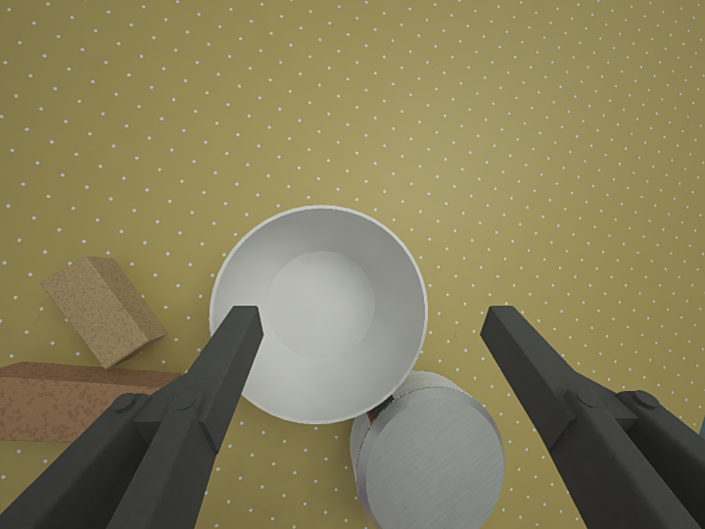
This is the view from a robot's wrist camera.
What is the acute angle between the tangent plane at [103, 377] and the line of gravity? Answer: 0 degrees.
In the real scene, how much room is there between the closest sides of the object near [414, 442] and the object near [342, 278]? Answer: 1.2 cm.
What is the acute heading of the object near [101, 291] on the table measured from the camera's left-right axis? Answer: 55 degrees.
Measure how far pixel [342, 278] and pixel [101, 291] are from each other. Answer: 12.5 cm.
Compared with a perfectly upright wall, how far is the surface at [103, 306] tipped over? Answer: 90 degrees.
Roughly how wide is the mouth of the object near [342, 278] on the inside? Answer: 10.0 cm.
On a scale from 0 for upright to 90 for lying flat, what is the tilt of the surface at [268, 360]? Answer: 33 degrees.
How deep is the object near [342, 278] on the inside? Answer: 3.8 cm.
